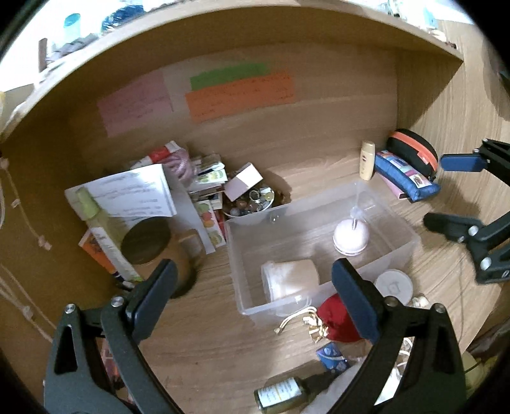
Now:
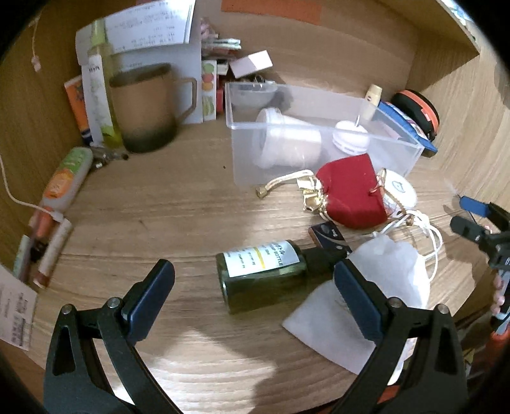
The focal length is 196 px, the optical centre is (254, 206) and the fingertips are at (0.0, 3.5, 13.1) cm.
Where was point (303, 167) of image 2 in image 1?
[307, 303]
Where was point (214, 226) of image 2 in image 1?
[249, 363]
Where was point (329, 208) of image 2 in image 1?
[329, 336]
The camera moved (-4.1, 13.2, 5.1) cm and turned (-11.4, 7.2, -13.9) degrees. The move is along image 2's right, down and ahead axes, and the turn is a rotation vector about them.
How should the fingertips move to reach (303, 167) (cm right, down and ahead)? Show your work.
In image 1: (307, 303)
Lens distortion: too large to triangulate
Depth by eye: about 20.3 cm
Right of the camera = (x - centre x) * depth / focal length = (303 - 254) * 20.3 / 196 = 5.1 cm
Down from the camera = (y - centre y) * depth / focal length = (167 - 206) * 20.3 / 196 = -4.0 cm
Offset = (right, down, depth) - fingertips = (5.1, -4.0, 20.3) - (0.0, 3.5, 13.1) = (5.1, -7.5, 7.2) cm
If I closed now, would that point be between the fingertips? no
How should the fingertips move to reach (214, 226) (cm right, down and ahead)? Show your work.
In image 1: (249, 363)
Lens distortion: too large to triangulate
Depth by eye: about 17.2 cm
Right of the camera = (x - centre x) * depth / focal length = (214 - 254) * 17.2 / 196 = -3.5 cm
Down from the camera = (y - centre y) * depth / focal length = (226 - 206) * 17.2 / 196 = 1.8 cm
Offset = (right, down, depth) - fingertips = (-3.5, 1.8, 17.2) - (0.0, 3.5, 13.1) = (-3.5, -1.7, 4.1) cm
If I closed now, would that point be between the fingertips? no
